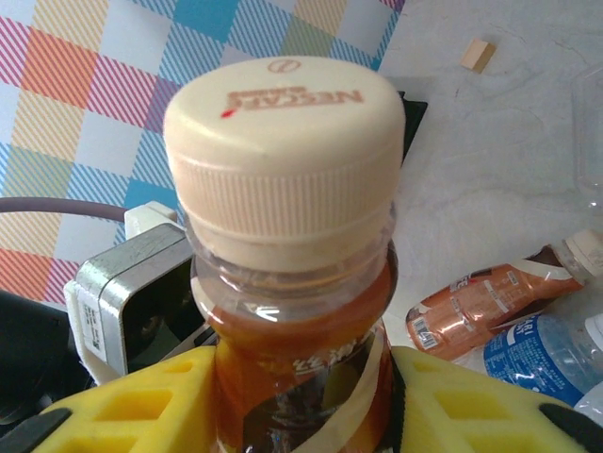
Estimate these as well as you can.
What distance is the bottle at <286, 311> from the camera at? I need it in centimeters. Number only.
6.2
The bottle at <286, 311> to pixel <367, 268>, how far? I need it in centimeters. Number only.
1.6
If I'm looking through this camera, how far away is pixel <407, 124>? I need it in centimeters. Number only.
49.7
Could you estimate how far pixel <322, 375> is from the camera? I need it in centimeters. Number only.
6.8
Tell me how far into the scene pixel <588, 104> sits, measured from the camera. I need it in centimeters. Number only.
30.4
Distance of pixel <414, 436> from the lens? I need it in centimeters. Number only.
6.8
How far from the camera would you say pixel <311, 152> is? I need it in centimeters. Number only.
5.1
Estimate the true distance between pixel <322, 375> and pixel <588, 104>. I need it in centimeters. Number only.
35.9
